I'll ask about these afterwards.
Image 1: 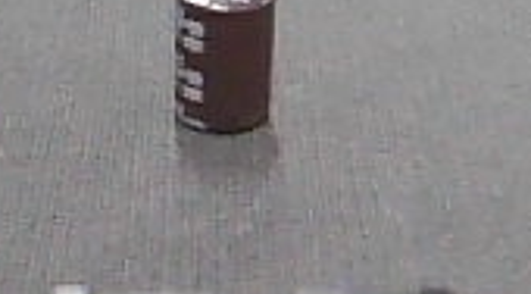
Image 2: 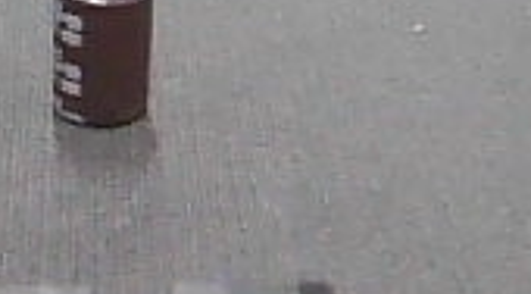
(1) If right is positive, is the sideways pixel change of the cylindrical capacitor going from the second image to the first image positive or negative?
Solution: Positive
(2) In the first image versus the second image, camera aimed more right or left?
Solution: Left
